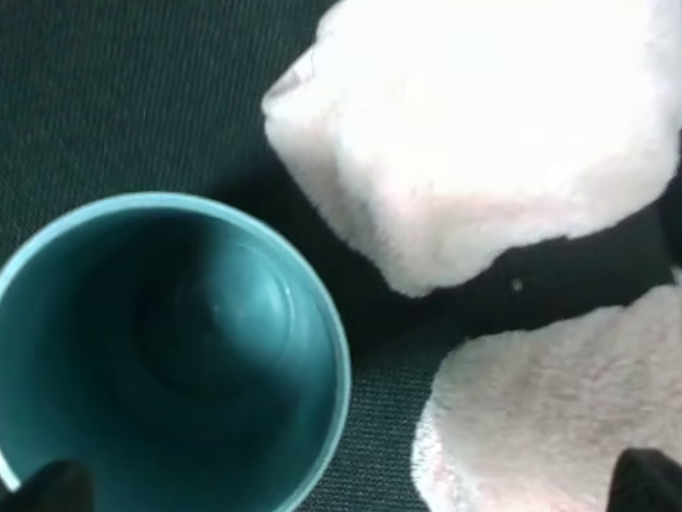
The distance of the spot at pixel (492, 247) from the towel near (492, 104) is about 3.3 centimetres.
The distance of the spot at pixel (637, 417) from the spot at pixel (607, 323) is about 2.2 centimetres.
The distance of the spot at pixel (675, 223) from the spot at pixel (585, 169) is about 9.4 centimetres.
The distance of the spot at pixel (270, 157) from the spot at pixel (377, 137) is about 5.8 centimetres.
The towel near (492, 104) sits 19.9 centimetres from the camera.
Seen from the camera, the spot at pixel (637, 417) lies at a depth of 19.9 centimetres.
